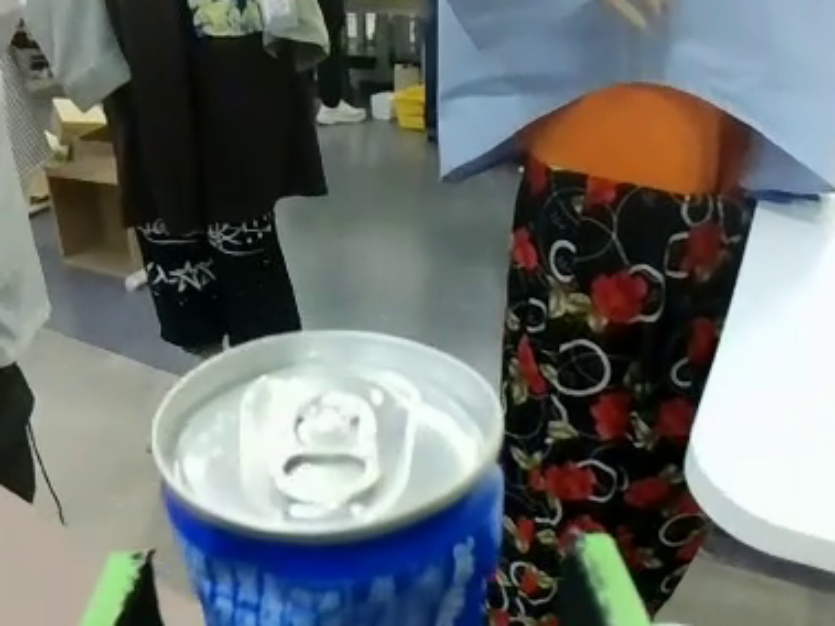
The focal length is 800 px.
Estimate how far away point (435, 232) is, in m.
2.829
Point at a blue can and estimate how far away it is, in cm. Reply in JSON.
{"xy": [335, 605], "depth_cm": 10.0}
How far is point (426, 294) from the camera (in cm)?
238.4
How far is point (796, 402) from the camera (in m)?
0.325
